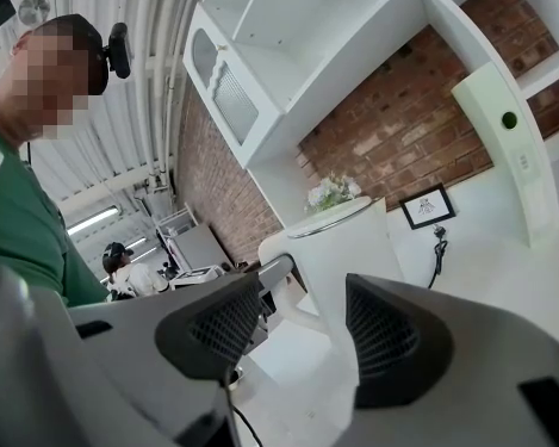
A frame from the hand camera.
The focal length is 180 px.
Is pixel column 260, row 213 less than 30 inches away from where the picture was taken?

No

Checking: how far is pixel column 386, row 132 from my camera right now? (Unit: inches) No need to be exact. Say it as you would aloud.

Twenty inches

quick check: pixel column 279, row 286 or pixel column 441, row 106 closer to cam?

Pixel column 279, row 286

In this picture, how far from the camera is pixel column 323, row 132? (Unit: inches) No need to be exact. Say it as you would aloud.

Twenty-seven inches

